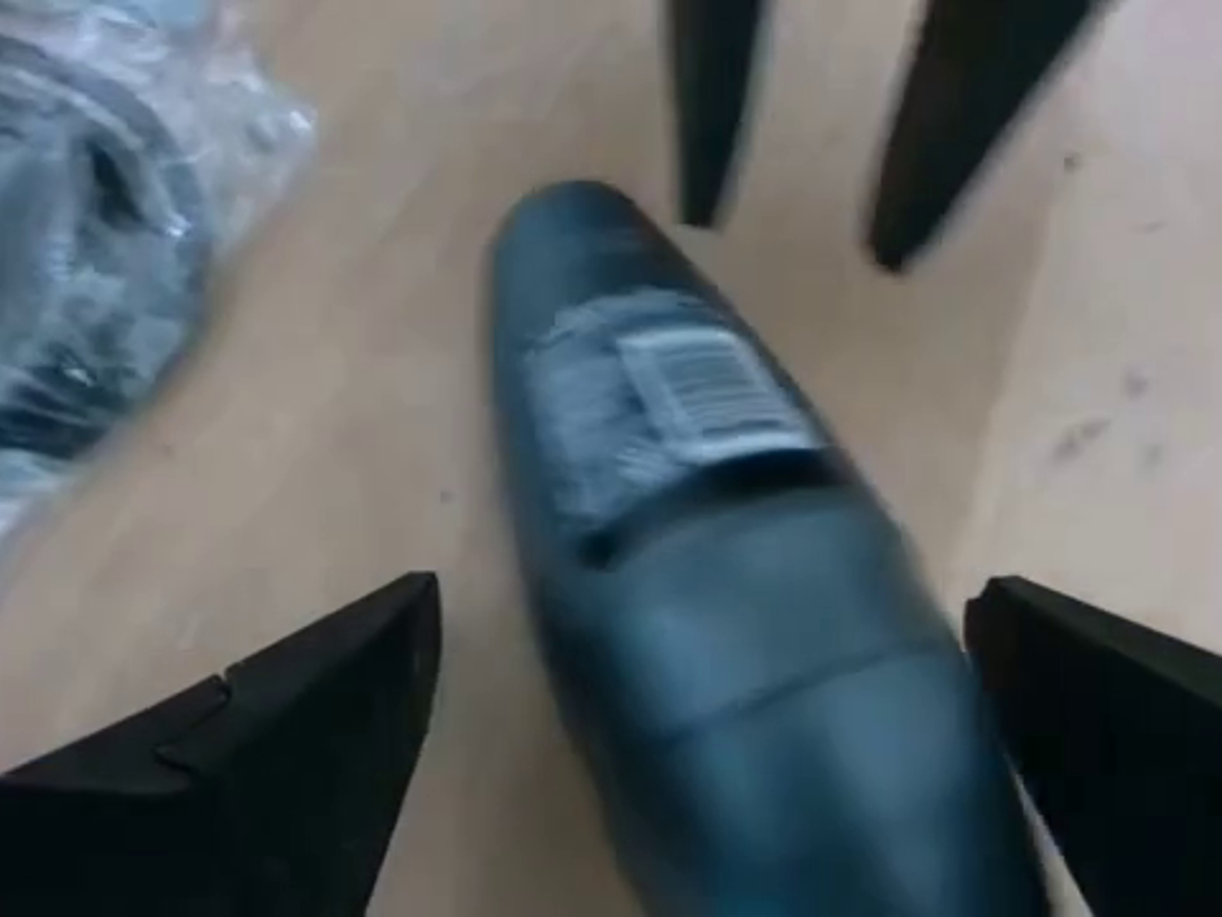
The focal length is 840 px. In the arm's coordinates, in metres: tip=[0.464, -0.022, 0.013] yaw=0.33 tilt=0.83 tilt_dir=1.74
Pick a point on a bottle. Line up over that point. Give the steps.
Bottle: pixel (691, 533)
Going straight down, the gripper lands at: (700, 609)
Error right in the picture ~ -0.008 m
Error up in the picture ~ -0.001 m
Picture right, in the arm's axes = (cos(yaw), sin(yaw)) = (cos(0.33), sin(0.33)) = (0.946, 0.324)
Picture up, in the arm's axes = (-sin(yaw), cos(yaw)) = (-0.324, 0.946)
Move = error right * picture right + error up * picture up = -0.008 * (0.946, 0.324) + (-0.001) * (-0.324, 0.946) = (-0.007, -0.004) m
Goal = tip + move = (0.464, -0.022) + (-0.007, -0.004) = (0.457, -0.026) m
Length of the move = sqrt((-0.007)**2 + (-0.004)**2) = 0.008 m
Lined up already (within 0.02 m)? 0.008 < 0.02, so yes
